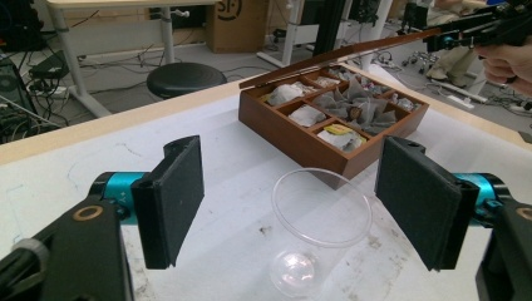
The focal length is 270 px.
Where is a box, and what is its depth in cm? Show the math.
Pixel: (235, 26)
Opposite edges: (206, 26), (265, 26)
Apparent size = 265 - 206 = 59 px
Actual size: about 56.7 cm
Depth = focal length * actual size / apparent size = 270 * 56.7 / 59 = 259.5 cm
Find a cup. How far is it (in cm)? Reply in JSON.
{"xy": [321, 210], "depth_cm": 22.7}
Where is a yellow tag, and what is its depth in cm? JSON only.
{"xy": [339, 129], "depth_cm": 35.0}
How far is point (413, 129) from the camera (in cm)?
46.9
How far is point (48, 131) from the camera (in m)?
1.343
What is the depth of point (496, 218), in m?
0.067
